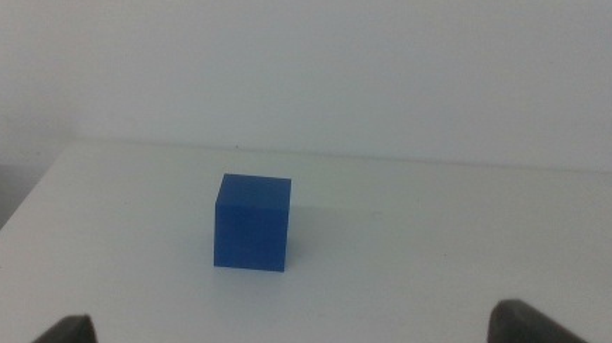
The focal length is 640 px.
> Say the depth of the blue cube located at (252,221).
438 mm
> Looking at this photo, what's the depth of the point at (310,208)?
551 mm
> The point at (238,121) and the point at (182,309): which is further from the camera?
the point at (238,121)
> Now find how far the blue cube located at (252,221) is from the point at (414,117).
256 mm
> What's the distance from my viewpoint to the point at (256,205)?
433 mm
